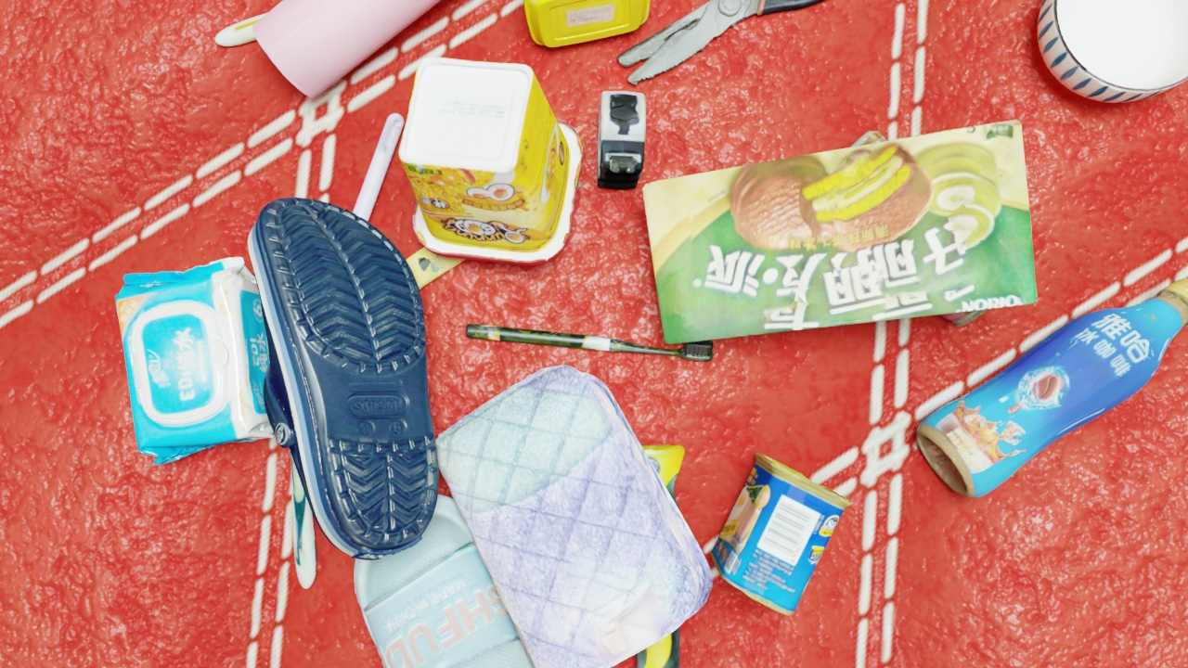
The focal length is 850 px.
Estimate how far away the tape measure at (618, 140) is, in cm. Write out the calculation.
Edge pixels: (623, 91), (620, 189)
True size across the view ≈ 7.1 cm
Size in pixels = √((623 - 620)² + (189 - 91)²) = 98 px
Depth = focal length · true size / size in pixels = 850 · 7.1 / 98 = 61.6 cm
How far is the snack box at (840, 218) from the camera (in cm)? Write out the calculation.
Edge pixels: (654, 265), (1028, 210)
True size across the view ≈ 25.4 cm
Size in pixels = √((1028 - 654)² + (265 - 210)²) = 378 px
Depth = focal length · true size / size in pixels = 850 · 25.4 / 378 = 57.1 cm
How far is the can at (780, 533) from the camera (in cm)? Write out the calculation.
Edge pixels: (804, 476), (743, 593)
True size across the view ≈ 9.0 cm
Size in pixels = √((804 - 743)² + (593 - 476)²) = 132 px
Depth = focal length · true size / size in pixels = 850 · 9.0 / 132 = 58.0 cm
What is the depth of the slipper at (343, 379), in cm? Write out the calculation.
Edge pixels: (317, 200), (368, 559)
True size across the view ≈ 25.1 cm
Size in pixels = √((368 - 317)² + (559 - 200)²) = 363 px
Depth = focal length · true size / size in pixels = 850 · 25.1 / 363 = 58.8 cm
